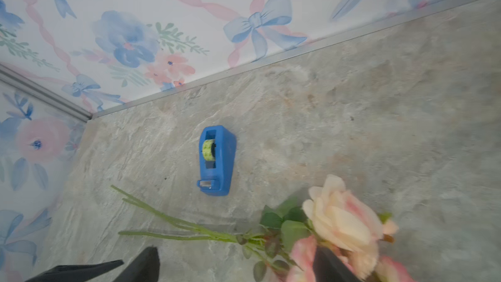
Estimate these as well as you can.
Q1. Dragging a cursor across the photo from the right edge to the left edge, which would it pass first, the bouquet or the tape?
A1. the bouquet

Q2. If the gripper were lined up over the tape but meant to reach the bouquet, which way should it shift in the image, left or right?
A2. right

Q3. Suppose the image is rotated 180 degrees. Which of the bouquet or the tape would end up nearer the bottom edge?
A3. the tape

